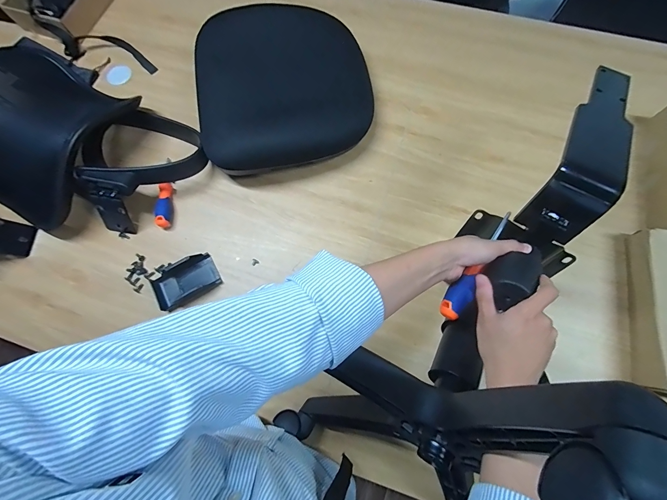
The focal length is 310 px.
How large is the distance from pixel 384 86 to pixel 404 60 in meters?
0.12

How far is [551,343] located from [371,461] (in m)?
0.39

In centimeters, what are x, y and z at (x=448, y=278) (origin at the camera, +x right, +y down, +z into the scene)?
(15.3, 3.8, 40.8)

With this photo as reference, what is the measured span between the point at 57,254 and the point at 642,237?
1.29 meters

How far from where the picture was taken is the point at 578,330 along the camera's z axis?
0.64m

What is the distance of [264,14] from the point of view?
0.76 m

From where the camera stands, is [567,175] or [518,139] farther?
[518,139]

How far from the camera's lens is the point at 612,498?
143 millimetres

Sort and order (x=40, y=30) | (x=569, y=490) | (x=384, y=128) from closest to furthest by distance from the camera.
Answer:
(x=569, y=490), (x=384, y=128), (x=40, y=30)

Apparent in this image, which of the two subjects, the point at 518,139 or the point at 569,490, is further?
the point at 518,139

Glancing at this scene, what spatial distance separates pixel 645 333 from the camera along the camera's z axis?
0.58m

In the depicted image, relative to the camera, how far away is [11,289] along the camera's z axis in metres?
0.72

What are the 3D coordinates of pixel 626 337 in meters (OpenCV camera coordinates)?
(0.580, 0.174, 0.611)

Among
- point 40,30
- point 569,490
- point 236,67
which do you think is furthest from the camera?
point 40,30

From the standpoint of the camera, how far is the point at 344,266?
0.33 meters

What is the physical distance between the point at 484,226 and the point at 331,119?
0.38 meters

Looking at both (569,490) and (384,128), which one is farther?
(384,128)

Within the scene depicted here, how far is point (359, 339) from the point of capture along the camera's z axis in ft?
1.06

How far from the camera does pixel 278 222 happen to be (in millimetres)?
713

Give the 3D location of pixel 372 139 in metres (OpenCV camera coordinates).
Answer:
(0.097, -0.276, 0.771)

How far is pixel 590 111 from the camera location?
43.8cm

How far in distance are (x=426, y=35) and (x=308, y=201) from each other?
0.62 meters

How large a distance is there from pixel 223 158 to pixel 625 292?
904 millimetres
